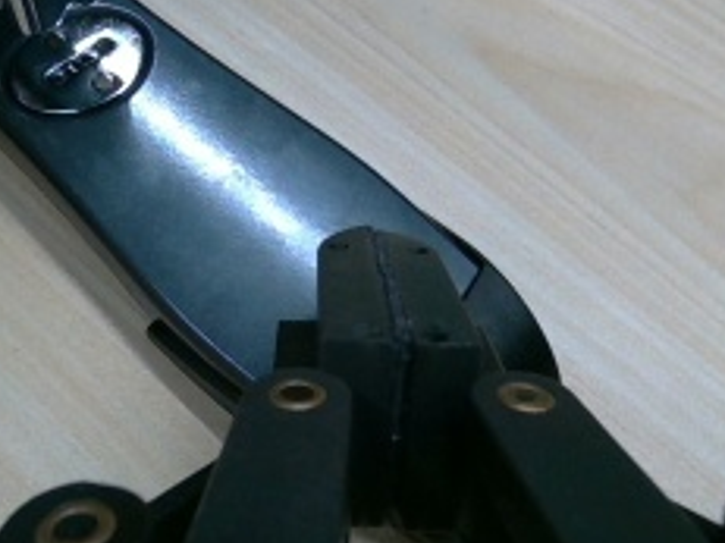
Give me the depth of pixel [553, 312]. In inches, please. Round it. About 6 inches from the camera.
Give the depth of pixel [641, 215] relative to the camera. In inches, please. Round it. The camera is 6 inches from pixel [641, 215].
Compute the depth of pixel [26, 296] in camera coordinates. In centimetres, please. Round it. 12 centimetres, roughly.
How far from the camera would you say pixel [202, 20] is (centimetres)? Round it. 16 centimetres.
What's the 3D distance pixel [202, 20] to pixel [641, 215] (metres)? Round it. Close to 0.11 metres.
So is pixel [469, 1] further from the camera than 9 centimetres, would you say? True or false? True.
